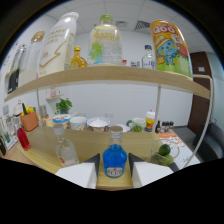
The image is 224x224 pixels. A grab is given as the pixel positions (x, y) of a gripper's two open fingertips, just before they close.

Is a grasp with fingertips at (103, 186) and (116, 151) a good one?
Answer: No

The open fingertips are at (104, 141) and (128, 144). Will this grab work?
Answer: Yes

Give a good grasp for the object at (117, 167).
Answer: [[104, 136], [129, 157]]

